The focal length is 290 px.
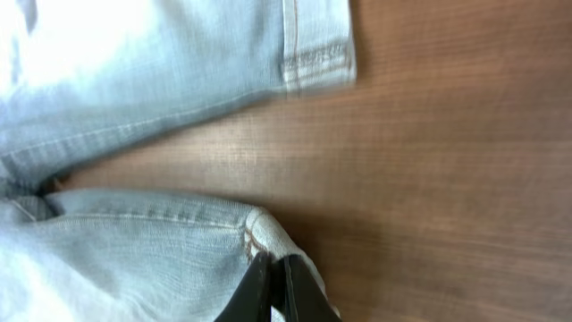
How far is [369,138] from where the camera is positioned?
0.138m

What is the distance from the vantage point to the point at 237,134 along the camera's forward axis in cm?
16.6

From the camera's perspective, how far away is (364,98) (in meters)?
0.139

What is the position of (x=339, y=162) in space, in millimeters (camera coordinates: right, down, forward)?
(28, 1, 143)

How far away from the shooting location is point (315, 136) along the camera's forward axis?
14.8 cm

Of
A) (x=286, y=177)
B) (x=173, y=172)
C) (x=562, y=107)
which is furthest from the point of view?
(x=173, y=172)

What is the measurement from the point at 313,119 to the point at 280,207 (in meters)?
0.049

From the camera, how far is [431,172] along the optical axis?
0.415 ft

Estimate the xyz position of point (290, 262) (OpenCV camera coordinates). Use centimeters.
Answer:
(0.2, 2.9, 8.2)

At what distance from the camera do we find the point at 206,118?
16.9 cm

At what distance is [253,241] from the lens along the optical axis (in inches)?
5.61

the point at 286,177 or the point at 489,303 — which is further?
the point at 286,177

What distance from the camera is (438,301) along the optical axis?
12.3 centimetres

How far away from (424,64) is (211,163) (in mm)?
123

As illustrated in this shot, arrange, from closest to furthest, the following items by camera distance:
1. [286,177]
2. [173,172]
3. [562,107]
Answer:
[562,107], [286,177], [173,172]

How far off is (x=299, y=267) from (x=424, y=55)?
0.358 feet

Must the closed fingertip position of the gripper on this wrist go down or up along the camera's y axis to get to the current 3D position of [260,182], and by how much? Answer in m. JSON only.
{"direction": "up", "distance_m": 0.022}

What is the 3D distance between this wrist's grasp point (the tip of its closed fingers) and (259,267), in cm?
1.8

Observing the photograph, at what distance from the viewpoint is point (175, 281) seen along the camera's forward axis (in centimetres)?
16.6

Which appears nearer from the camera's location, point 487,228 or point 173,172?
point 487,228

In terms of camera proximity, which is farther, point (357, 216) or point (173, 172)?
point (173, 172)

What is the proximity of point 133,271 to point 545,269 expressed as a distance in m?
0.203

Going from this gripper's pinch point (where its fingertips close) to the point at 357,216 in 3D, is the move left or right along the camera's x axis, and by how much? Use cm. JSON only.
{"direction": "right", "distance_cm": 3.6}

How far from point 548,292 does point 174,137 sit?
0.195m

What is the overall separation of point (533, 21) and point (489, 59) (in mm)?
19

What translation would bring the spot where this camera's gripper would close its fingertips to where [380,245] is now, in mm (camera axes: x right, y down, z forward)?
(45, 5, 39)

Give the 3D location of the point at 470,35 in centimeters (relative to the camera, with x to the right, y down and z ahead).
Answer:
(8.0, -5.3, 12.2)
